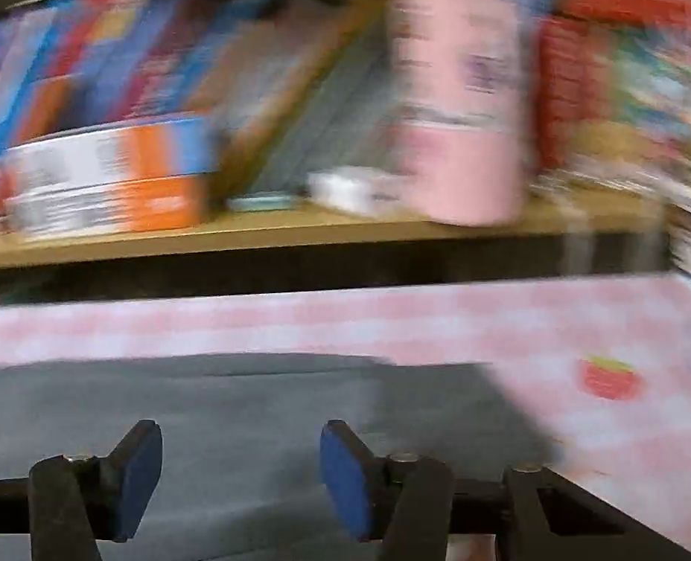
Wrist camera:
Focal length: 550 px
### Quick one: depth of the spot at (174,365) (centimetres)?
That's 27 centimetres.

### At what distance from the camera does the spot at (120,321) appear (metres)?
It's roughly 0.34 metres from the lens.

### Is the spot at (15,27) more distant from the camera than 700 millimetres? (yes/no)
No

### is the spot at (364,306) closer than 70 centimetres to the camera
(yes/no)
Yes

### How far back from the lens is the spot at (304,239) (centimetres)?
Approximately 38 centimetres.

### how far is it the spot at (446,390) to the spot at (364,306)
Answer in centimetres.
Approximately 11 centimetres.

